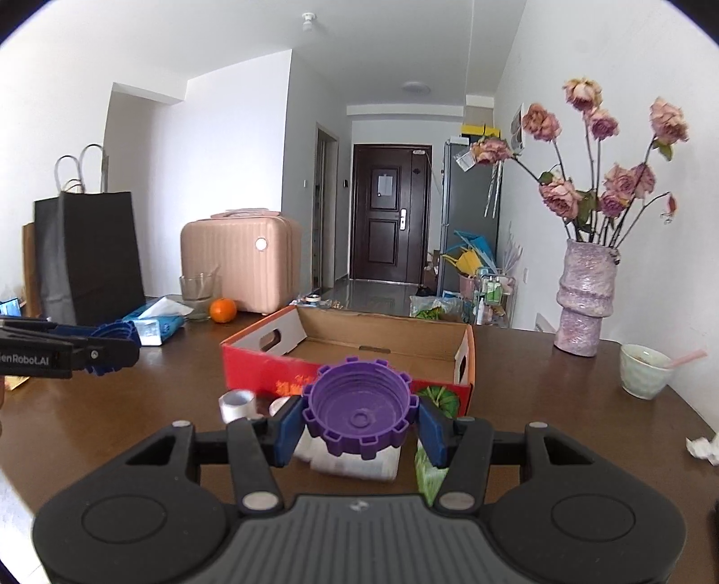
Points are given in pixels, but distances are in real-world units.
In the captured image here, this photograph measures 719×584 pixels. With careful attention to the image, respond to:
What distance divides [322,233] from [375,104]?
208.2cm

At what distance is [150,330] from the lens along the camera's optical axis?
22.23 inches

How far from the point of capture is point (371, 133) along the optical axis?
443.0 cm

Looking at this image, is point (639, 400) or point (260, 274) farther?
point (260, 274)

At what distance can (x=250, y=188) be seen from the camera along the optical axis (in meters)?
2.839

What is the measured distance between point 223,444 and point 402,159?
5.097 m

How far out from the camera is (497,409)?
1.378 feet

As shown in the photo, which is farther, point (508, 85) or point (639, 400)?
point (508, 85)

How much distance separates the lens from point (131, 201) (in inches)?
23.67

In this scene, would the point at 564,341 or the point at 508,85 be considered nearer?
the point at 564,341

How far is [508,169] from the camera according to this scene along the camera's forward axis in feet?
7.962

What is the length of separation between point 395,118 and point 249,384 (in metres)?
4.965

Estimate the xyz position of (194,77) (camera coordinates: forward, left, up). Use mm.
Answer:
(2601, 1848, 2745)

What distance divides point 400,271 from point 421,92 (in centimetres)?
264.4

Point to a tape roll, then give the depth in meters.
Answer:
(236,404), 0.371 meters

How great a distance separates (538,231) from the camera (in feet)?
5.314

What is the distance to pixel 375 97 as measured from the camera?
373.0 cm

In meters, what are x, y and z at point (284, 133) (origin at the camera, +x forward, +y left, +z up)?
(2.640, 0.694, 1.742)

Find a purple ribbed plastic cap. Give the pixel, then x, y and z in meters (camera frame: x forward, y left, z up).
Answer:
[359,410], at (0.142, 0.000, -0.037)
